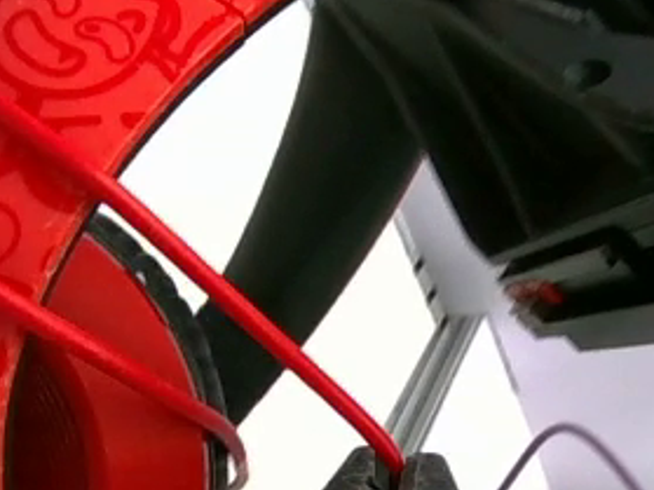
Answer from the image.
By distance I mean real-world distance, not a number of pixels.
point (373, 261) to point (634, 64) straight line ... 509 millimetres
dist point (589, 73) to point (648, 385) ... 692 millimetres
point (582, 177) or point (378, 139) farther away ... point (378, 139)
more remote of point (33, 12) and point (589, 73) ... point (589, 73)
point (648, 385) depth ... 795 millimetres
